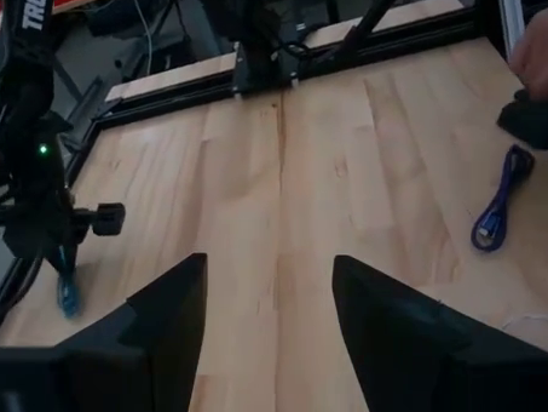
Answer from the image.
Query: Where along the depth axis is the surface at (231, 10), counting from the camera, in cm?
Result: 61.5
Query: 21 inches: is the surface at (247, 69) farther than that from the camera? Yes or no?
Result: yes
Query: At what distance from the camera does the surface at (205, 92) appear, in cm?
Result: 76.7
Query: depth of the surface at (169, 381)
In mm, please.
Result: 67
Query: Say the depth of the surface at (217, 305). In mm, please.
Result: 440
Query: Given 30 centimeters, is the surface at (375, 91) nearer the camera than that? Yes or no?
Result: no
